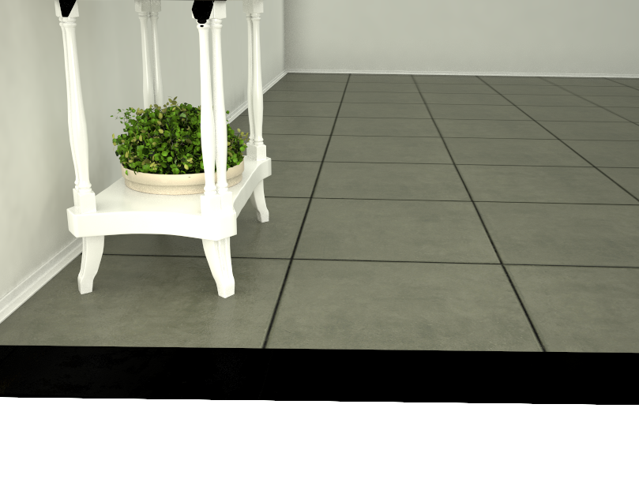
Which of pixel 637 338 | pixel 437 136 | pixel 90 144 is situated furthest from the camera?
pixel 437 136

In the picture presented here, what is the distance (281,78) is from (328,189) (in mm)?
3746

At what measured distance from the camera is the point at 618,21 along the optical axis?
628cm

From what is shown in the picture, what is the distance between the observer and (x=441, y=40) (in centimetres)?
646

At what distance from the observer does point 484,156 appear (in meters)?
3.20

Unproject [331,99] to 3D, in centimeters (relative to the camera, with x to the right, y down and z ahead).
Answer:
(8, -101, 496)

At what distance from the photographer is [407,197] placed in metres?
2.55

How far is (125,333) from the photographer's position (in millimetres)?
1547

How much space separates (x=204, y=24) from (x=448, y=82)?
4750mm

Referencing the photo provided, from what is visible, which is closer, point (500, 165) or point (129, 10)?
point (129, 10)

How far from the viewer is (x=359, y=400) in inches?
58.1

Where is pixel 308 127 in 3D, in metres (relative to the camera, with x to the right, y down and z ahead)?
(-0.06, -0.63, 3.89)

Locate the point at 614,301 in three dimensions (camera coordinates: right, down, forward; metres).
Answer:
(0.72, 0.15, 1.69)

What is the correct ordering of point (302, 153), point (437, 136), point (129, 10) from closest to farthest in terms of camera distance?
point (129, 10) → point (302, 153) → point (437, 136)

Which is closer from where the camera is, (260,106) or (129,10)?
(260,106)

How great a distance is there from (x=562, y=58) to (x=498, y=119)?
9.03ft

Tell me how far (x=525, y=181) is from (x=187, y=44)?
1.62 meters

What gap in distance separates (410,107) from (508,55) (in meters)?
2.38

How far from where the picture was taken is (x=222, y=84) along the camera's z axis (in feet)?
5.19

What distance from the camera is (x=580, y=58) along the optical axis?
6418 mm

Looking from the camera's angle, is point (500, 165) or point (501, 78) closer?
point (500, 165)

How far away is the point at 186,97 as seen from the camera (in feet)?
10.4

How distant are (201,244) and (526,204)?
1.16 m
